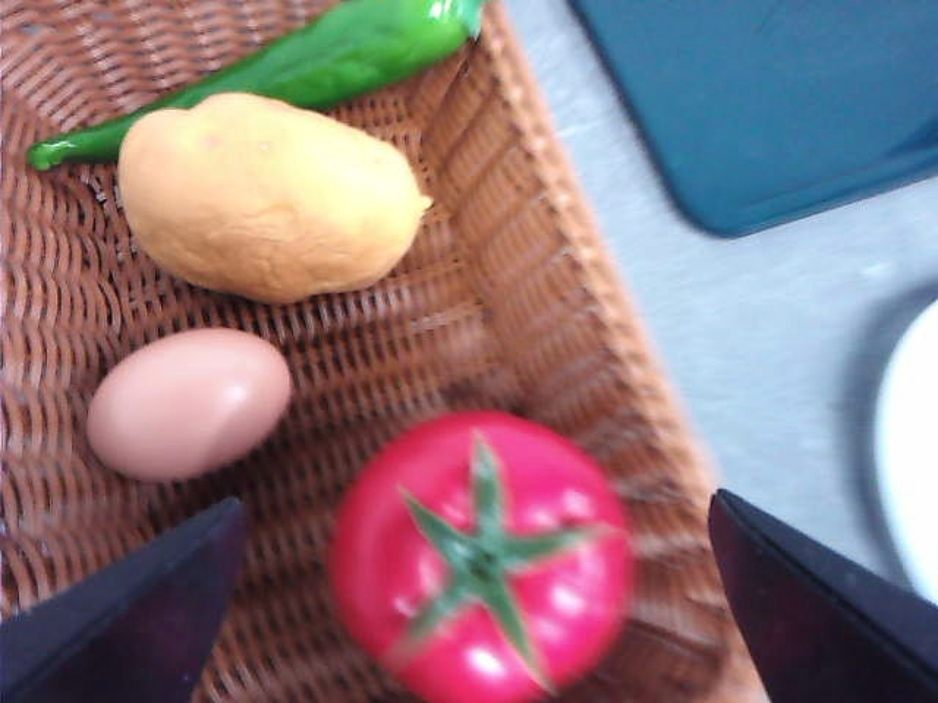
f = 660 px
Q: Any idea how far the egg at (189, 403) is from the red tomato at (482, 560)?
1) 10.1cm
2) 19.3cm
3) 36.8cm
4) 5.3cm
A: 1) 10.1cm
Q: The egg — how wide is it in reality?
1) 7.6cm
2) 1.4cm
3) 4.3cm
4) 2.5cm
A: 3) 4.3cm
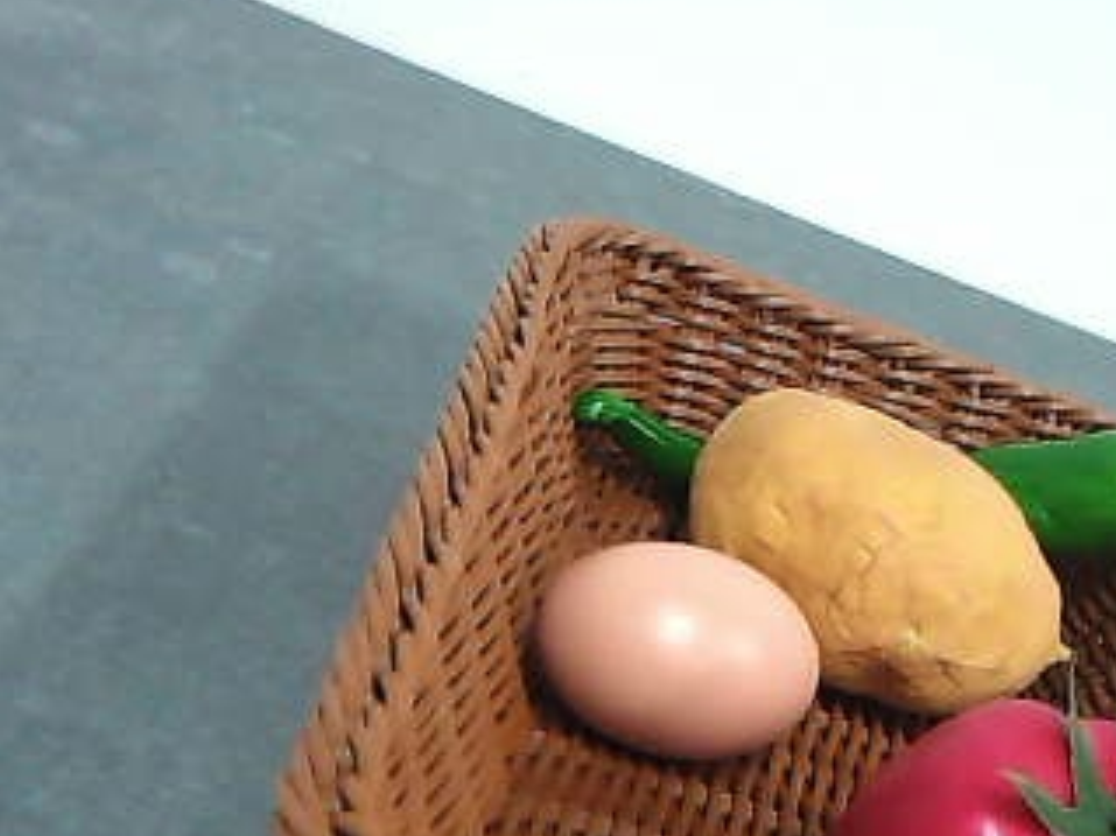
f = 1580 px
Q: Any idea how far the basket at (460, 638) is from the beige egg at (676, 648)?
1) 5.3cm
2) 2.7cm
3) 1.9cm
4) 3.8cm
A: 1) 5.3cm
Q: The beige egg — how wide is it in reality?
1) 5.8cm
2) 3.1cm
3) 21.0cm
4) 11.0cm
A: 1) 5.8cm
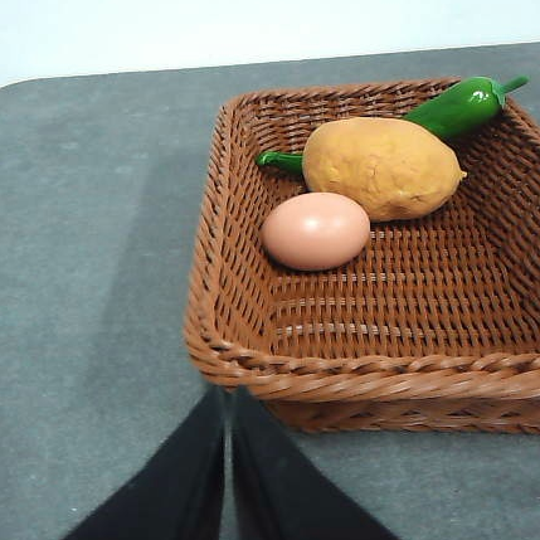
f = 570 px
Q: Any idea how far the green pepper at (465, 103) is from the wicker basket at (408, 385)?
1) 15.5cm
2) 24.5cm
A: 2) 24.5cm
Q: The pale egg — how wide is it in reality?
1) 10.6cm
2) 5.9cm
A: 2) 5.9cm
